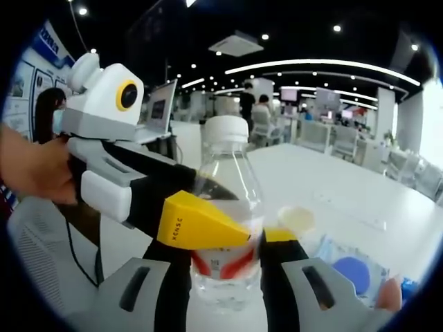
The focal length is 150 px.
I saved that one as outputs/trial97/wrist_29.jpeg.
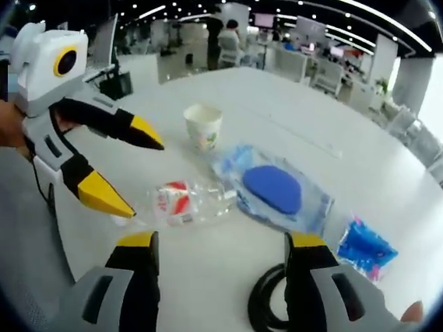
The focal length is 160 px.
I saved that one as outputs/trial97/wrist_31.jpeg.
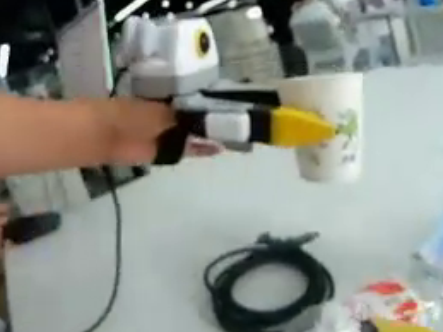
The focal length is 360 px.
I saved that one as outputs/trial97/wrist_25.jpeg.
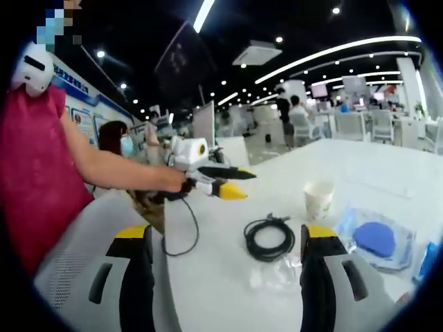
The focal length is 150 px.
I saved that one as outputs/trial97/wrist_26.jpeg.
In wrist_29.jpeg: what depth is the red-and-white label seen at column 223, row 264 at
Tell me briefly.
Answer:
Close to 0.077 metres.
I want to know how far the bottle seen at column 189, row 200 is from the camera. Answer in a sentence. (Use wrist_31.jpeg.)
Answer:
It's 0.196 metres away.
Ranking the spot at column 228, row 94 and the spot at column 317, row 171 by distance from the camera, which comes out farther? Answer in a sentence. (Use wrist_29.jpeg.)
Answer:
The spot at column 228, row 94 is the more distant one.
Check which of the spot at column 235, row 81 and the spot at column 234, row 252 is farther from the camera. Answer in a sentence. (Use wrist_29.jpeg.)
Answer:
The spot at column 235, row 81 is further away.
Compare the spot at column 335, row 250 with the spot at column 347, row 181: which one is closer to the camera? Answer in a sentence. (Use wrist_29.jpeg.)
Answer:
The spot at column 335, row 250 is the nearer one.
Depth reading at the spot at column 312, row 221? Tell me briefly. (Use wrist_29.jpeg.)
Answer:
Looks like 0.206 metres.
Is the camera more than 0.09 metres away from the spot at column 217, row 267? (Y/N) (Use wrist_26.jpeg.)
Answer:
Y
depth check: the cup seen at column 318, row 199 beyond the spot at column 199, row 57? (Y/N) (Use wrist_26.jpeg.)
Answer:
N
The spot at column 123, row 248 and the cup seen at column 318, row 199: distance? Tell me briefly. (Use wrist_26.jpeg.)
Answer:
Close to 0.307 metres.
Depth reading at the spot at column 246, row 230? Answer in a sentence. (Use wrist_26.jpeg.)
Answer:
That's 0.323 metres.
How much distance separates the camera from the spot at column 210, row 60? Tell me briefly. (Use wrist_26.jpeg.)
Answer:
Close to 0.573 metres.
